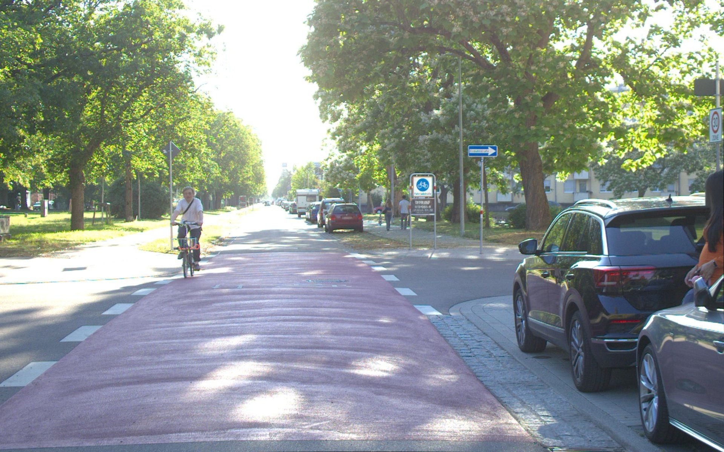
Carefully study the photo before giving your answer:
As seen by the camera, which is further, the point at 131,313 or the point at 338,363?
the point at 131,313

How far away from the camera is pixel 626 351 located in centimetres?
986

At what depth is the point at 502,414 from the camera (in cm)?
973

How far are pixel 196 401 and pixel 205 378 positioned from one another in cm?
116

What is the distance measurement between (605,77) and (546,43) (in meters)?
4.33

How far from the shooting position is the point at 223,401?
403 inches

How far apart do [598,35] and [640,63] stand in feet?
7.99

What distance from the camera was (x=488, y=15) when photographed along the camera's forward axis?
38.1 m

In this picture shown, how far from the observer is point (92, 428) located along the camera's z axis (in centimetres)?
923

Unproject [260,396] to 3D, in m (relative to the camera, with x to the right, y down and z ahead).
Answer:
(-0.79, 1.39, 10.34)

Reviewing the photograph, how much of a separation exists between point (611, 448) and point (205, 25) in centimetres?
4014

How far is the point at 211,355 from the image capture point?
12786 millimetres

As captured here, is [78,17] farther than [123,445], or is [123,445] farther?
[78,17]

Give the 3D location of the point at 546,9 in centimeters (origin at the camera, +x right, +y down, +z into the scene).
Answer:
(546, -613, 3767)

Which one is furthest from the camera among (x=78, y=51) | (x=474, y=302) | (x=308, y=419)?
(x=78, y=51)

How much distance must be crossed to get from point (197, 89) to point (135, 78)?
792 cm

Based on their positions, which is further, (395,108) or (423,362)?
(395,108)

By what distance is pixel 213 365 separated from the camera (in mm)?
12215

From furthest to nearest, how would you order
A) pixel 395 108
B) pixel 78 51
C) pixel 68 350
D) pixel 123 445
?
pixel 395 108 > pixel 78 51 > pixel 68 350 > pixel 123 445

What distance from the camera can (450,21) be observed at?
4701 centimetres

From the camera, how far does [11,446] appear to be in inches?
340

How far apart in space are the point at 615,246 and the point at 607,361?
0.91 meters

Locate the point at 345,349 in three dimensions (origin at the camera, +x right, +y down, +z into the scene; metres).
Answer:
(-0.15, 1.31, 13.30)
